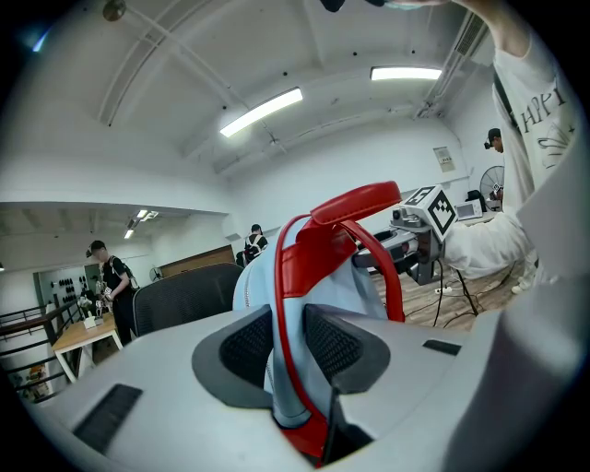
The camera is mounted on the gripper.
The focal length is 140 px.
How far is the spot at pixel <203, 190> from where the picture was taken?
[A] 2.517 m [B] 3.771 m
A

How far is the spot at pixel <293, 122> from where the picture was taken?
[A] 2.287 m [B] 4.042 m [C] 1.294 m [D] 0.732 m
A

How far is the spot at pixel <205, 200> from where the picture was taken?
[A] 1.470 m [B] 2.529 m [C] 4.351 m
B

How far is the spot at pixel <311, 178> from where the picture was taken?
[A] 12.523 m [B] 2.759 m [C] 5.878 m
B

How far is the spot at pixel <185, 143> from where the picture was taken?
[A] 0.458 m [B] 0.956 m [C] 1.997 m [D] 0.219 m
C

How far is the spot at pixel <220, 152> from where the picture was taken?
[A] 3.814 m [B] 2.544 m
B

